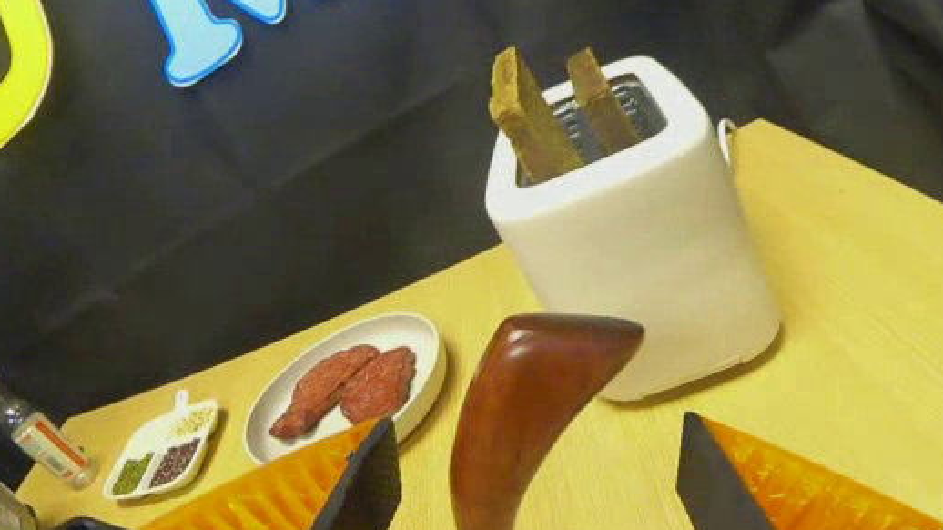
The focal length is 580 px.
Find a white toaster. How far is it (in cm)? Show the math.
Pixel: (627, 234)
Edges: (524, 274), (733, 189)
Size in the image = √((733 − 524)² + (274 − 189)²) = 226 px
True size ≈ 11.2 cm
Depth = focal length × true size ÷ size in the image = 580 × 11.2 ÷ 226 = 28.7 cm
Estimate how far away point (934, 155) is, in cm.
63.8
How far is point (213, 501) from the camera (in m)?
0.089
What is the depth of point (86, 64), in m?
0.558
